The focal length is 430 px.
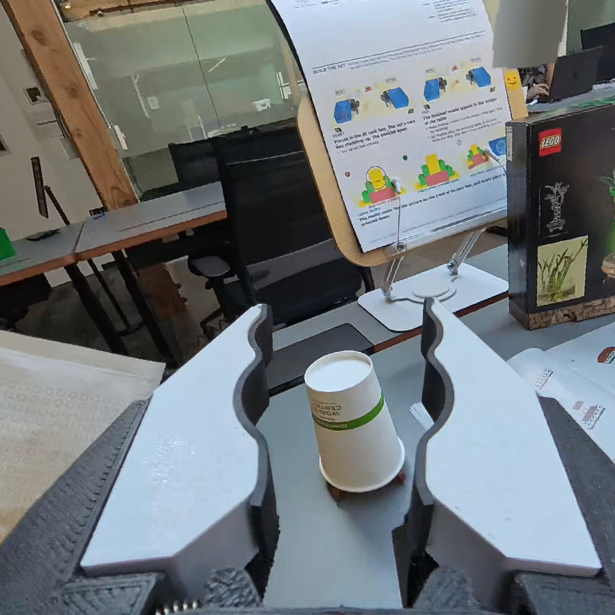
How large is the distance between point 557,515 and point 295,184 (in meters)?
1.380

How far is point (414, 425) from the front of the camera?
18.32 inches

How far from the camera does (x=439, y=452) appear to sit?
0.247ft

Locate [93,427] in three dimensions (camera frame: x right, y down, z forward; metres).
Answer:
(-0.189, 0.111, 0.400)

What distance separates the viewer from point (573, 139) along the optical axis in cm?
46.9

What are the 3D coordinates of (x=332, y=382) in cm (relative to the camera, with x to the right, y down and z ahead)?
(2.4, 6.6, 36.5)

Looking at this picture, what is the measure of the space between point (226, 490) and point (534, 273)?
56.1 centimetres

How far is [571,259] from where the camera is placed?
1.722 feet

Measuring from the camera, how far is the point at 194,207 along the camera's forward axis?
1.931 metres

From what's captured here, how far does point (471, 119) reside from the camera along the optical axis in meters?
0.606

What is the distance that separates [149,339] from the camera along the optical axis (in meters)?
2.754

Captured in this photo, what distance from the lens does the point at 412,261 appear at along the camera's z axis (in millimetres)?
2858

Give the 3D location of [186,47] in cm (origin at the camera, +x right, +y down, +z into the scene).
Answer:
(-96.7, -213.5, 392.0)

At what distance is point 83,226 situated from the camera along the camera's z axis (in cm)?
208.3
